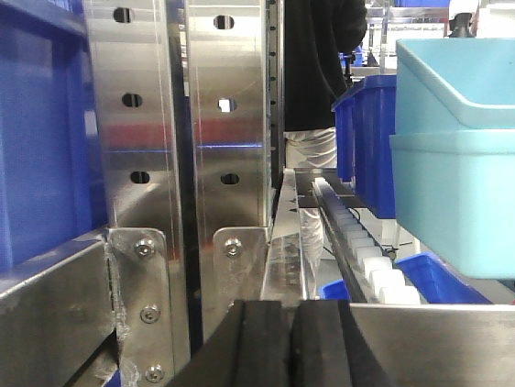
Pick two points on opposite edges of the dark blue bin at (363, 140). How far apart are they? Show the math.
Actual span ≈ 15.2 cm
Endpoints: (363, 201), (364, 78)
Apparent span = √((364 − 363)² + (201 − 78)²) = 123 px
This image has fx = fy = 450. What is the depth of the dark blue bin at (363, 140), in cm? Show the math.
Distance = focal length × actual span / apparent span = 450 × 15.2 / 123 = 55.6 cm
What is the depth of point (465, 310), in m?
0.211
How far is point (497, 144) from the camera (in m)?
0.271
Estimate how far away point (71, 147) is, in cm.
31.9
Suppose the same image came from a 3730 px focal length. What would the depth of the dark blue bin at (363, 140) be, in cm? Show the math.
Distance = focal length × actual span / apparent span = 3730 × 15.2 / 123 = 460.9 cm
